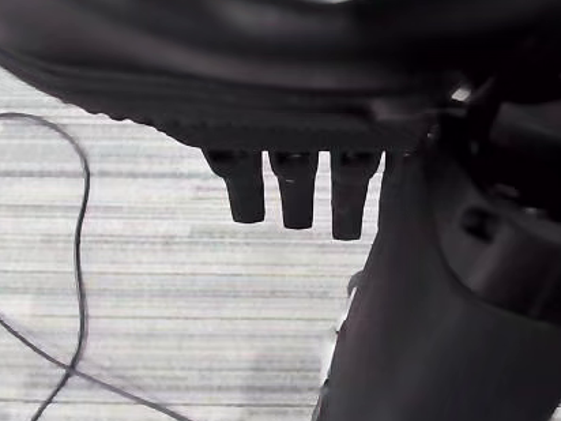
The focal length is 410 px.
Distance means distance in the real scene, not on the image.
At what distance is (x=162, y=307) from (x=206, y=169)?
0.216 m

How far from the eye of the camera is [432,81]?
0.178 feet

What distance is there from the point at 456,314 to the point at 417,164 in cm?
2.7

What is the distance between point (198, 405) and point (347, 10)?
0.619 metres

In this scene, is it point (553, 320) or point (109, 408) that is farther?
point (109, 408)

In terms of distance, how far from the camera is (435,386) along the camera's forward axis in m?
0.073

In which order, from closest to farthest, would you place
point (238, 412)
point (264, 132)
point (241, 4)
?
point (241, 4)
point (264, 132)
point (238, 412)

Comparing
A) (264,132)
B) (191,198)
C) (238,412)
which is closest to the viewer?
(264,132)

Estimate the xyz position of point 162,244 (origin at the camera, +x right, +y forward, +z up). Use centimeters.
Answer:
(-17.3, 64.3, -5.3)

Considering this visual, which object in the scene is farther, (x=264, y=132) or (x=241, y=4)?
(x=264, y=132)

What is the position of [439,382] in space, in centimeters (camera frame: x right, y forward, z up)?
(3.0, 7.2, -3.2)

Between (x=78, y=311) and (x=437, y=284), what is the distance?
0.668 m

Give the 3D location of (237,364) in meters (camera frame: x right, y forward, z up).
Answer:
(-0.060, 0.582, -0.219)

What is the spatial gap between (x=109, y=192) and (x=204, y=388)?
0.330m

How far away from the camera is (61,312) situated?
2.104ft

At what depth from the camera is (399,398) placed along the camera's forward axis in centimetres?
8.0

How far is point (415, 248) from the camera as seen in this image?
0.233ft

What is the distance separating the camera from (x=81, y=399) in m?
0.606

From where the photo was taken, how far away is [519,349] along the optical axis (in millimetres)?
62

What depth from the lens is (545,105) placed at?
0.177ft

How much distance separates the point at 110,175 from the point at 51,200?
0.098 meters

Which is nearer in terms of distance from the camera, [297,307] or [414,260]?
[414,260]

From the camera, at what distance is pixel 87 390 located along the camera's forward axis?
1.994 feet
